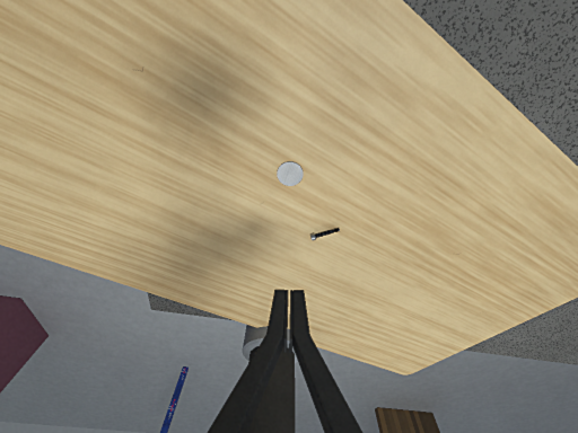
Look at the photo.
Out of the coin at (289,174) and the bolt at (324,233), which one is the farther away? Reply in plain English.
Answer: Comparing the bolt at (324,233) and the coin at (289,174), the more distant object is the bolt.
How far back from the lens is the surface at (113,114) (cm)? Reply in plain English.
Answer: Seen from the camera, the surface at (113,114) lies at a depth of 17.5 centimetres.
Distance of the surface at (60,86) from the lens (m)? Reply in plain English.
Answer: The z-distance from the camera to the surface at (60,86) is 0.165 metres.
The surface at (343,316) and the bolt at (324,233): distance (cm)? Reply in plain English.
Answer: A straight line from the surface at (343,316) to the bolt at (324,233) would be 15.5 centimetres long.
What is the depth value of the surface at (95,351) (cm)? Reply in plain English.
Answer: The range from the camera to the surface at (95,351) is 189.3 centimetres.
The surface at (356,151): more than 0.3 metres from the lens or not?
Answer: no
